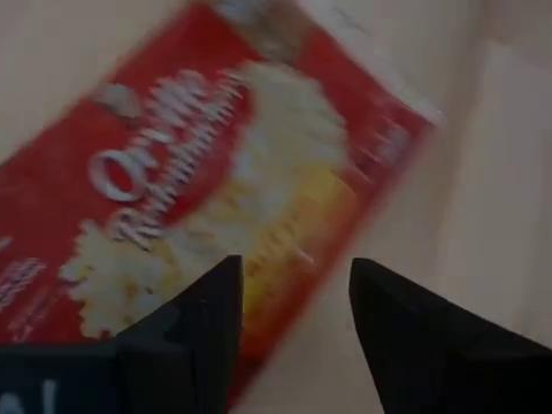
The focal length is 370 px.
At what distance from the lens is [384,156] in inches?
6.24

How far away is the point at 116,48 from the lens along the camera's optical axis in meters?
0.140

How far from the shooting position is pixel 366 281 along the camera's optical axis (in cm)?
9.0

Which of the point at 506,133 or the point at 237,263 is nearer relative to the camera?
the point at 237,263

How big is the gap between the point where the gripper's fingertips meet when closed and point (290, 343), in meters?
0.037

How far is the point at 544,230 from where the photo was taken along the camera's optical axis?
0.177 metres

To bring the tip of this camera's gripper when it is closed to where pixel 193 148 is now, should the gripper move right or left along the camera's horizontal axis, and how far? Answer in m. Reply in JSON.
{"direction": "left", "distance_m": 0.037}

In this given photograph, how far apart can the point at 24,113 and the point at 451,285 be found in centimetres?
17.6

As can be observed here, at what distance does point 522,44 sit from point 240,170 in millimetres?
175

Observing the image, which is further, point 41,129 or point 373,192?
point 373,192

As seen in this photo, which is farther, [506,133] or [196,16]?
[506,133]

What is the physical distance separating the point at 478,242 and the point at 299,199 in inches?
3.38

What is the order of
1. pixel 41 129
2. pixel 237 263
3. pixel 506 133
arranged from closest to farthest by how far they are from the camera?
pixel 237 263
pixel 41 129
pixel 506 133

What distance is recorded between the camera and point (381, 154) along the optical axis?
15.8cm

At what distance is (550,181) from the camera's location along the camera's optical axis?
0.606 feet

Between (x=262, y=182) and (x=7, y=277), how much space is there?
88 millimetres

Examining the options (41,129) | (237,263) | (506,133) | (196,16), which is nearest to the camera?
(237,263)

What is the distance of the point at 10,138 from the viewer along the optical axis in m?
0.123

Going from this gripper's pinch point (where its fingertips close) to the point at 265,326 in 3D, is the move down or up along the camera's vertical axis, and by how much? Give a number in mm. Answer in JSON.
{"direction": "down", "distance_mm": 22}

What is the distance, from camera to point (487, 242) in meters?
0.166

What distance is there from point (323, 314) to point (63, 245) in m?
0.093

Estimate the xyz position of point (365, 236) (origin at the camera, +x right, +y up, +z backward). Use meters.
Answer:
(0.036, -0.012, -0.151)

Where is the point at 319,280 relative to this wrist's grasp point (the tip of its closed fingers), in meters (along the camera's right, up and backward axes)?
(0.009, -0.007, -0.031)

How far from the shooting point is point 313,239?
0.462 ft

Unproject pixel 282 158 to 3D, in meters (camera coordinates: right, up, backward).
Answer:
(0.002, 0.019, -0.143)

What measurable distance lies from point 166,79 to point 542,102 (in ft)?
0.618

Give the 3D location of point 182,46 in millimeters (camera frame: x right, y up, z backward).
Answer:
(-36, 61, -141)
